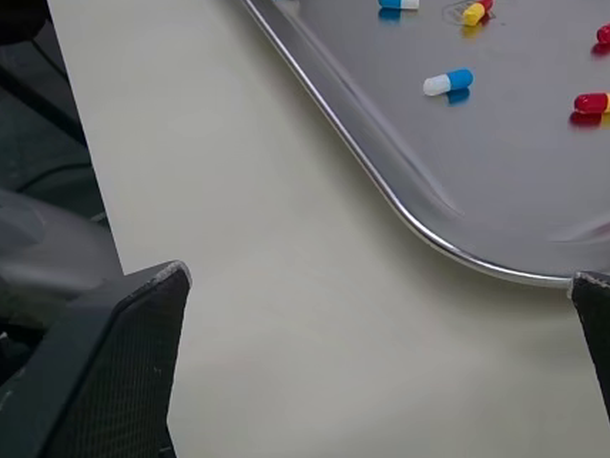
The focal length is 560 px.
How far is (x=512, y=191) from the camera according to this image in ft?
0.609

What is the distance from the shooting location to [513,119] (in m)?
0.210

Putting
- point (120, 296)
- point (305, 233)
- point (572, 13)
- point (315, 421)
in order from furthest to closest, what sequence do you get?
point (572, 13) > point (305, 233) > point (315, 421) > point (120, 296)

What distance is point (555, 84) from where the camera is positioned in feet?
0.727

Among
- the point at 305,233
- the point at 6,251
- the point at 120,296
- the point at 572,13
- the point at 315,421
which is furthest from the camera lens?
the point at 6,251

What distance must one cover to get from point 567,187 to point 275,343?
0.366 feet

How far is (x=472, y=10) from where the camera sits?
25.1 cm

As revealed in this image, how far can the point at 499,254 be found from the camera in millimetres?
138

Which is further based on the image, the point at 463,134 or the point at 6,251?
the point at 6,251

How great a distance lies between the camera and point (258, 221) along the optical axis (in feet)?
0.619

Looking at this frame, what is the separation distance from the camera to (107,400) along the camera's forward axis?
0.068m

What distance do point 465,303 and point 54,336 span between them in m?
0.116

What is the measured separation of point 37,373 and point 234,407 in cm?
8.7

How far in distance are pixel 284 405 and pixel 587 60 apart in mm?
192

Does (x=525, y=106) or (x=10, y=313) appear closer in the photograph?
(x=525, y=106)

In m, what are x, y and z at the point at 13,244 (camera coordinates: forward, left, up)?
(0.361, 0.183, -0.010)

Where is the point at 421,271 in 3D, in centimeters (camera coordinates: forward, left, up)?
(16.7, -3.5, -1.3)

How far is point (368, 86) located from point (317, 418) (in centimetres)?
14.1

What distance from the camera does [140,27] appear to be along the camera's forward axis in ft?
0.918

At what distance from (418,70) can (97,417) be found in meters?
0.205

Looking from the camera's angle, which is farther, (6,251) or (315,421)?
(6,251)

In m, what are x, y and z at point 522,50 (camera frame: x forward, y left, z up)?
(0.239, -0.095, 0.078)

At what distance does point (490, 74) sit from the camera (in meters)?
0.230
